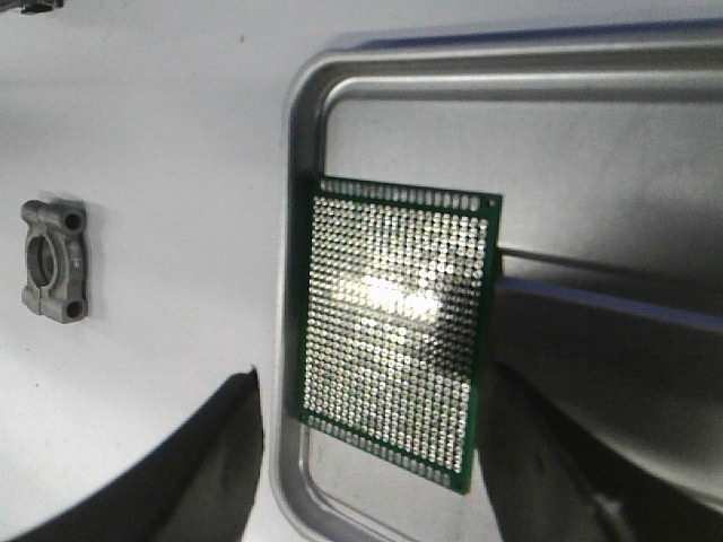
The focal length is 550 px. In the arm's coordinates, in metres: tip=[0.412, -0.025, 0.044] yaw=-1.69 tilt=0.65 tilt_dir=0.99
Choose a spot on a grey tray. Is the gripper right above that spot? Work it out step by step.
Grey tray: pixel (593, 129)
Going straight down, the gripper lands at: (448, 368)
Offset right in the picture ≈ 0.034 m
Offset up in the picture ≈ 0.058 m
Picture right, in the arm's axes = (cos(yaw), sin(yaw)) = (cos(-1.69), sin(-1.69)) = (-0.119, -0.993)
Picture up, in the arm's axes = (-sin(yaw), cos(yaw)) = (0.993, -0.119)
Move = offset right × picture right + offset up × picture up = 0.034 × (-0.119, -0.993) + 0.058 × (0.993, -0.119) = (0.054, -0.041) m
Goal = tip + move = (0.412, -0.025) + (0.054, -0.041) = (0.466, -0.066) m
Length of the move = √(0.054² + (-0.041)²) = 0.068 m
Lined up (within 0.02 m)? 0.068 ≥ 0.02, so no
